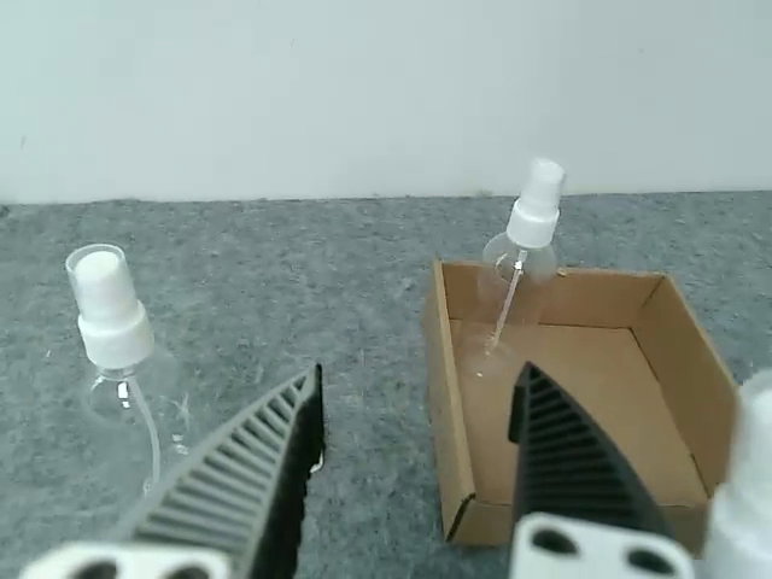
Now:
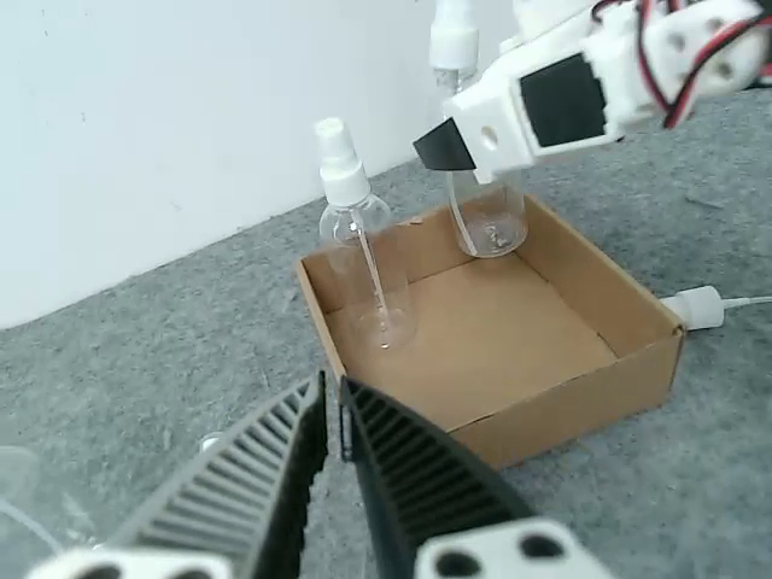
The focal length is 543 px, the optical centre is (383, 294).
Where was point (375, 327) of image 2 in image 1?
[478, 352]
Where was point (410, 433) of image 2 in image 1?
on the gripper
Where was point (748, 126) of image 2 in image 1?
out of view
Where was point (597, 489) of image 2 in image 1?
out of view
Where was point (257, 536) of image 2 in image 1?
on the gripper
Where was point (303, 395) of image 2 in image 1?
on the gripper
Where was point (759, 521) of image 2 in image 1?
out of view
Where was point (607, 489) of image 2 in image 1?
out of view
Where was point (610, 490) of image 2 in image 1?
out of view
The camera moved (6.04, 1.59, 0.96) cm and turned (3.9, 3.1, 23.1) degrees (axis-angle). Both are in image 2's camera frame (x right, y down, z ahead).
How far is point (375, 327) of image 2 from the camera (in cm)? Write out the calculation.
In image 1: (478, 352)
Lens distortion: small
Corrected for the turn = (478, 352) rotated by (-3.9, -3.1, -23.1) degrees = (472, 352)
Parallax in x = 472 − 375 = 97 px
Pixels from centre = 472 − 383 = 89 px
Depth = (focal length × move right − pixels from centre × move ahead) / parallax = (543 × 6.04 − 89 × 0.96) / 97 = (3279.72 − 85.44) / 97 = 3194.28 / 97 = 32.9 cm
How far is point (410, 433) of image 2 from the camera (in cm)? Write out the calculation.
In image 1: it moves with the camera, so can't triangulate
Estimated depth ≈ 10.5 cm
